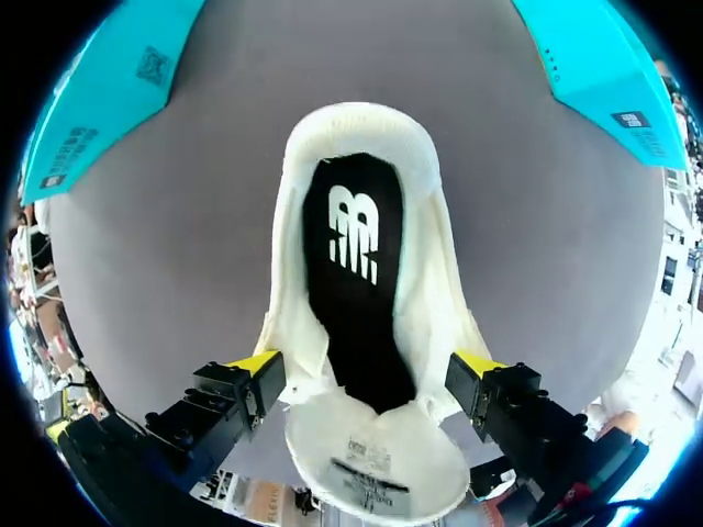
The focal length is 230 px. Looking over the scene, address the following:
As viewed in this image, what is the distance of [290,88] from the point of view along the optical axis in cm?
13.4

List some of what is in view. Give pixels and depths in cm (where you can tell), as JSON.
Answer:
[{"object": "tongue", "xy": [374, 466]}, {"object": "black insole", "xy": [358, 284], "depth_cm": 14.7}]

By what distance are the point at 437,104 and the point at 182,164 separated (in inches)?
8.92

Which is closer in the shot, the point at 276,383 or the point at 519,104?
the point at 276,383

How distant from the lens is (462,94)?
143mm

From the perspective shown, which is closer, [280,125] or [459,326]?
[459,326]

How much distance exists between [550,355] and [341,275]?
313 mm

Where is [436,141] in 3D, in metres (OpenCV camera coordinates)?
(0.054, -0.101, 0.156)

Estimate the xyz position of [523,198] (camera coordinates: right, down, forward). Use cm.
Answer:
(14.5, -6.7, 17.2)

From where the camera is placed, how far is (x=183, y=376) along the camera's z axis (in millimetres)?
208

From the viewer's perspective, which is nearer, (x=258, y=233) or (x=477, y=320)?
(x=258, y=233)

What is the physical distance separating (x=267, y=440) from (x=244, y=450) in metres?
0.085

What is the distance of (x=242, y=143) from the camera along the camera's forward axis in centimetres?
14.5

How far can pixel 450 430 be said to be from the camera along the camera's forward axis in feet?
0.846

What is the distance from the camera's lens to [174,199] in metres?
0.151

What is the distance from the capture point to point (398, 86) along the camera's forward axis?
0.140 metres

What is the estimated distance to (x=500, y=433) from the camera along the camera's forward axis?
5.4 centimetres

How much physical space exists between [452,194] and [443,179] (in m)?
0.014
